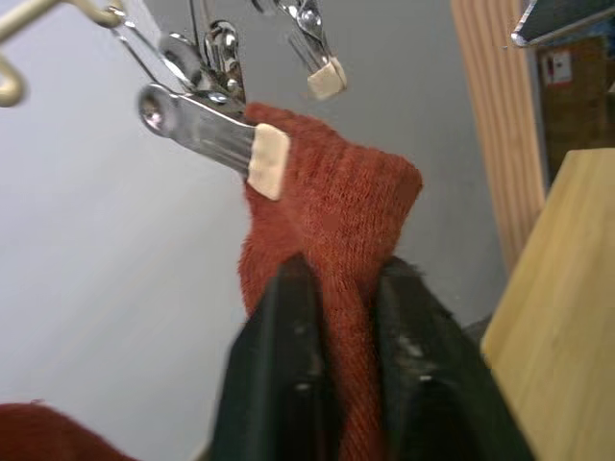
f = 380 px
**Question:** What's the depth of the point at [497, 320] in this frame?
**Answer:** Around 10.3 inches.

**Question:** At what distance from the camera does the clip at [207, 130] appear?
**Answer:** It's about 4.6 inches away.

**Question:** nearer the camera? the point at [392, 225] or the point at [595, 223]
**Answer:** The point at [392, 225] is closer.

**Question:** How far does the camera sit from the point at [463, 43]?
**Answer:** Depth: 11.8 inches.

